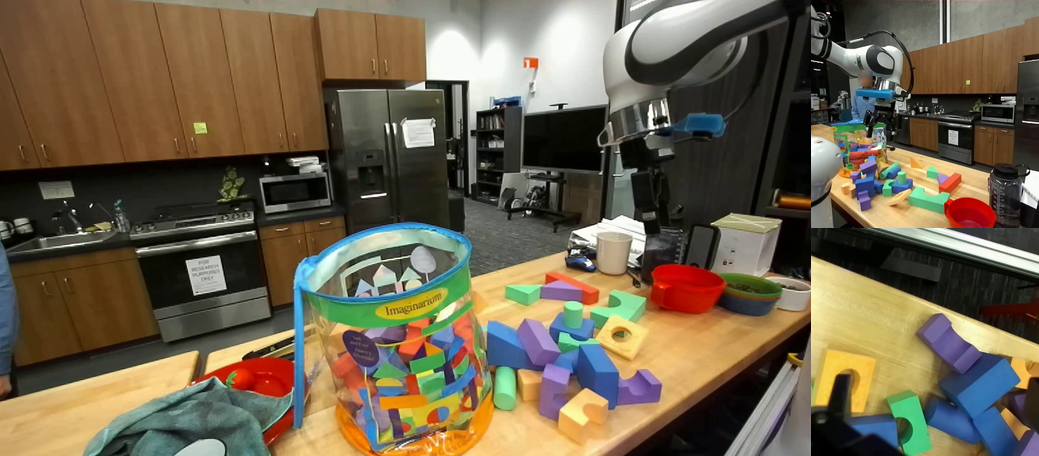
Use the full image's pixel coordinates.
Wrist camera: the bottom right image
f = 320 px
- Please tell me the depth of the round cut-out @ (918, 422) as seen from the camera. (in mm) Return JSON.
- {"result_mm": 417}
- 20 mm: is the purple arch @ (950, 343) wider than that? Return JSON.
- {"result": true}
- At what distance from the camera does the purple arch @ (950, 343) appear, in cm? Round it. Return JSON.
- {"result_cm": 42}
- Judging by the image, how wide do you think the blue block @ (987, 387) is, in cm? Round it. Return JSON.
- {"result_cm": 5}
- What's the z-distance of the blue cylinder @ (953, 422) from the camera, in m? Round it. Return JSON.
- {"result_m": 0.42}
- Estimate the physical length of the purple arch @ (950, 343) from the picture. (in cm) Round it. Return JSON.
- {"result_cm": 8}
